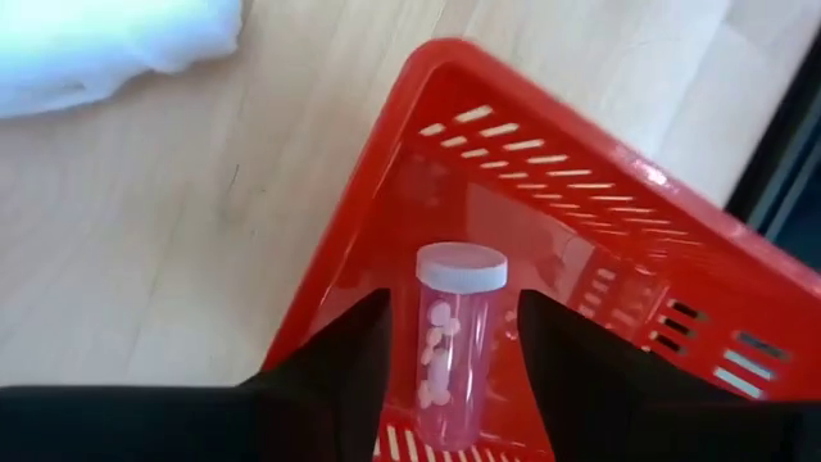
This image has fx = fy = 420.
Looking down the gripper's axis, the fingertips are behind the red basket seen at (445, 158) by 4.7 centimetres.
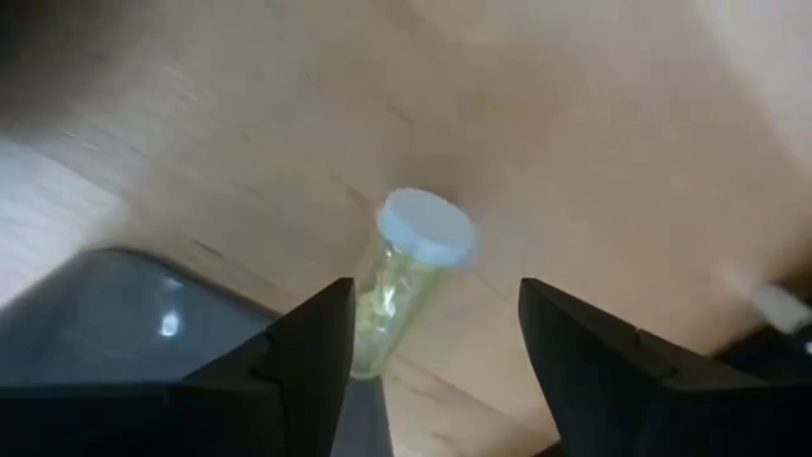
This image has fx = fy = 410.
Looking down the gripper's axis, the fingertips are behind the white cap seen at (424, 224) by 2.0 centimetres.
